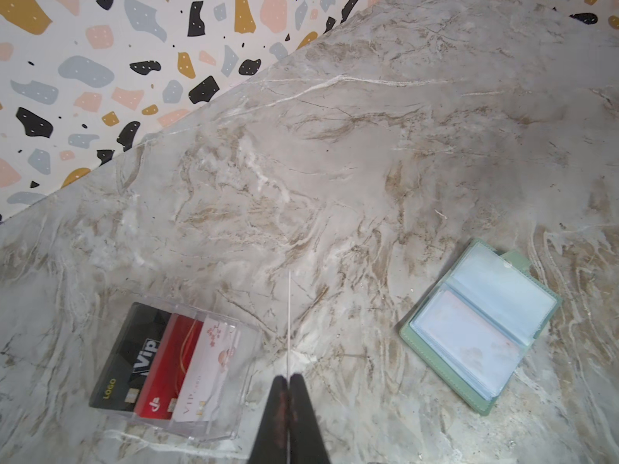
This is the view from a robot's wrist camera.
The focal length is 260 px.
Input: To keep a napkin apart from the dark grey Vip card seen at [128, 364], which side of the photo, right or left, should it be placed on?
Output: right
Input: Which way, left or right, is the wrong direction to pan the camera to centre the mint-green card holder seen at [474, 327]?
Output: left
